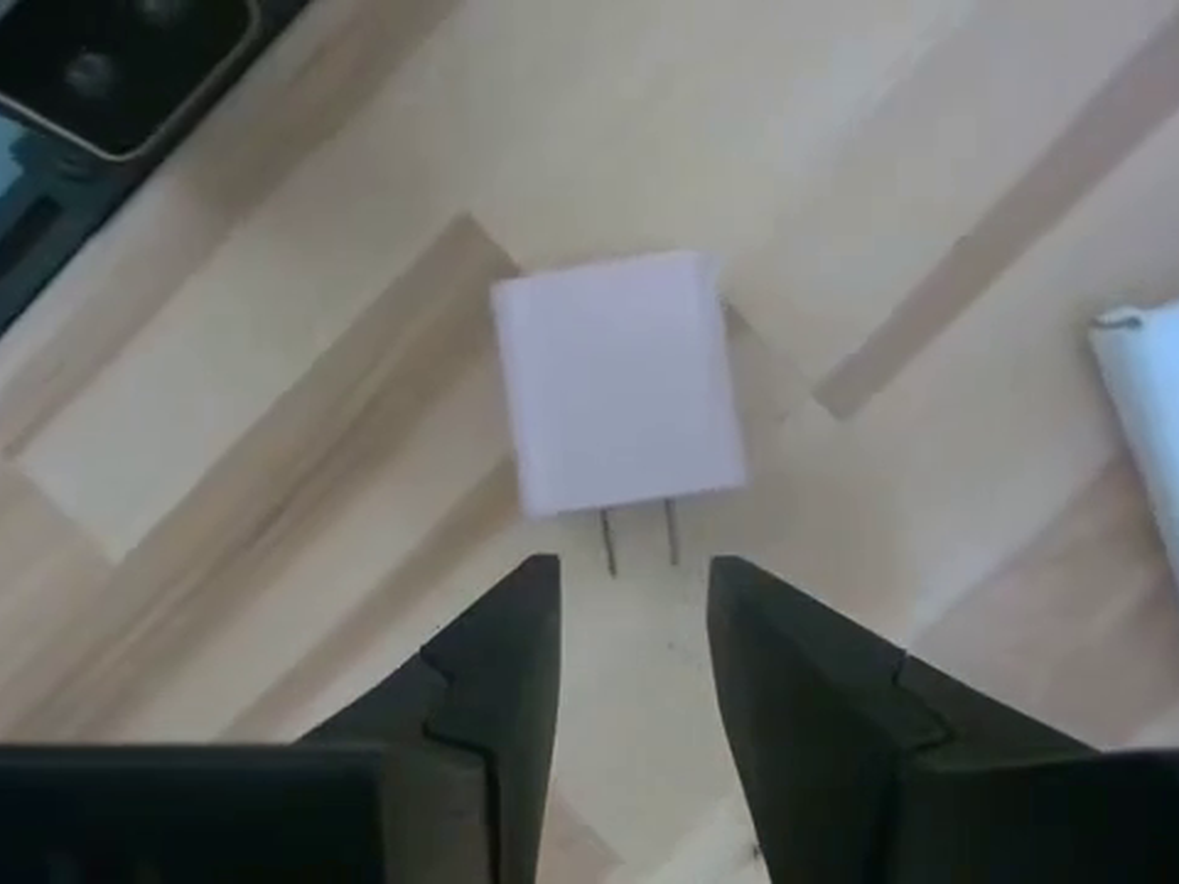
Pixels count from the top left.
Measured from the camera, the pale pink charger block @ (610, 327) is 14 cm away.
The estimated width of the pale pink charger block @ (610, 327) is 4 cm.
